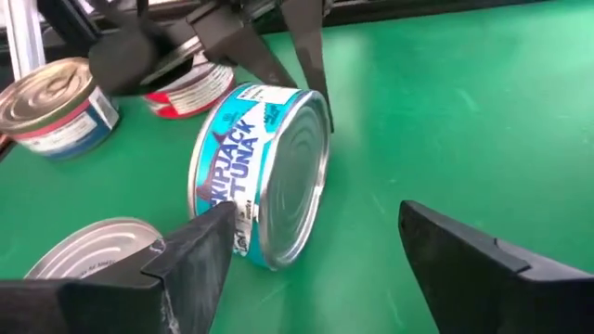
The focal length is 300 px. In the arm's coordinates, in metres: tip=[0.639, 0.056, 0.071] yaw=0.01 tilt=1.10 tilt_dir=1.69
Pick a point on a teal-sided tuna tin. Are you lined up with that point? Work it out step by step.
Teal-sided tuna tin: pixel (264, 172)
Where the gripper would land if lowered straight down: (339, 279)
Gap right in the picture ≈ -0.019 m
Gap up in the picture ≈ 0.012 m
Picture right, in the arm's axes = (cos(yaw), sin(yaw)) = (cos(0.01), sin(0.01)) = (1.000, 0.010)
Picture up, in the arm's axes = (-sin(yaw), cos(yaw)) = (-0.010, 1.000)
Move = gap right · picture right + gap up · picture up = -0.019 · (1.000, 0.010) + 0.012 · (-0.010, 1.000) = (-0.019, 0.012) m
New position = tip + move = (0.639, 0.056) + (-0.019, 0.012) = (0.620, 0.068) m
Distance to move = √((-0.019)² + 0.012²) = 0.022 m
Lined up (within 0.02 m)? 0.022 ≥ 0.02, so no
